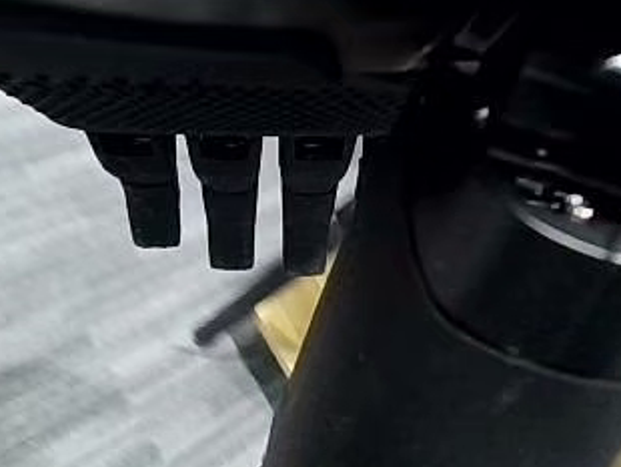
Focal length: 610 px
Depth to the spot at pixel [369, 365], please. I'd estimate 5 centimeters.
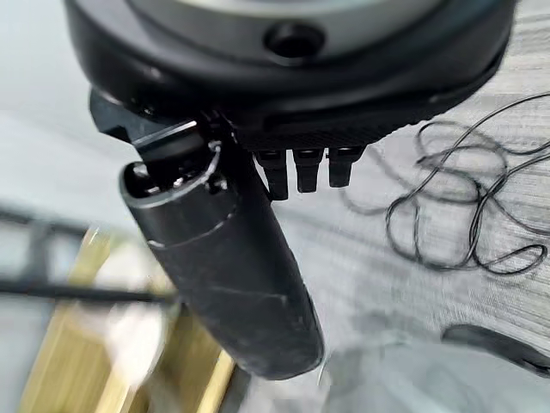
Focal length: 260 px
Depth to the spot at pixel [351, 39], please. I'd estimate 5 centimeters.
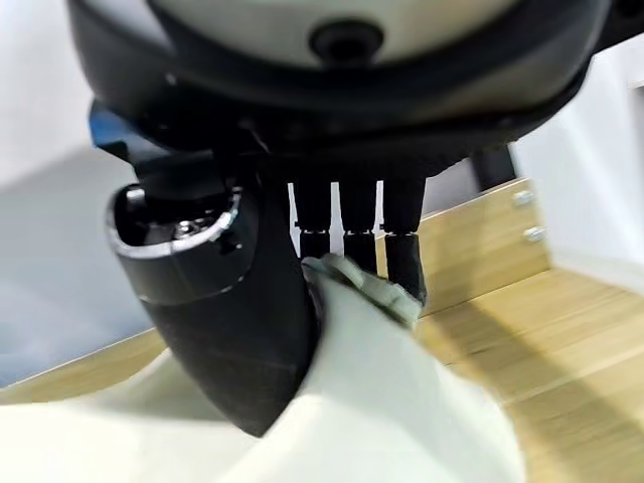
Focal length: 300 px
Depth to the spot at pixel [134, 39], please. I'd estimate 4 centimeters.
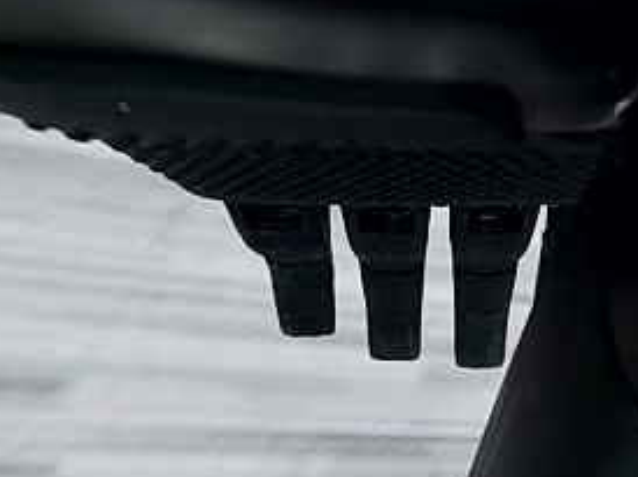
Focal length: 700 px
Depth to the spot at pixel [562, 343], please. I'd estimate 6 centimeters.
